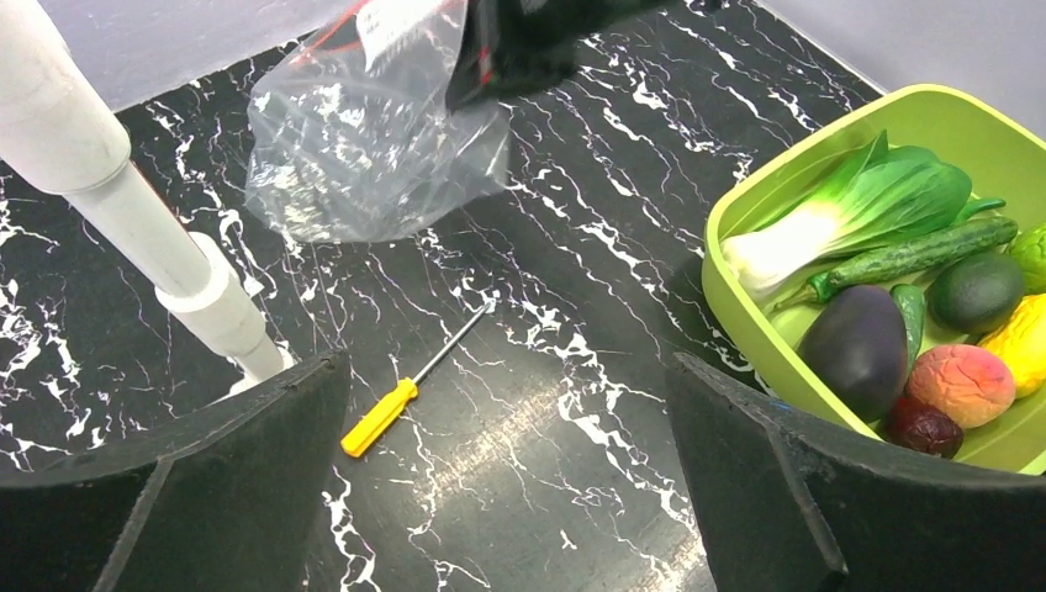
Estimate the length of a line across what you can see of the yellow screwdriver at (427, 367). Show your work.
Real size ≈ 16.6 cm
Opposite edges: (346, 452), (491, 301)
Size in pixels = √((491 − 346)² + (452 − 301)²) = 209 px
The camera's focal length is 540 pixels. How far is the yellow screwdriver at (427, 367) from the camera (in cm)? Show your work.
Depth = focal length × real size / size in pixels = 540 × 16.6 / 209 = 42.9 cm
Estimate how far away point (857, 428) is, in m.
0.35
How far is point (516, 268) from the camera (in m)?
0.48
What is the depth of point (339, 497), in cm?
38.3
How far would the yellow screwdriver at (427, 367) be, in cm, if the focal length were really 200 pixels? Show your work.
Depth = focal length × real size / size in pixels = 200 × 16.6 / 209 = 15.9 cm
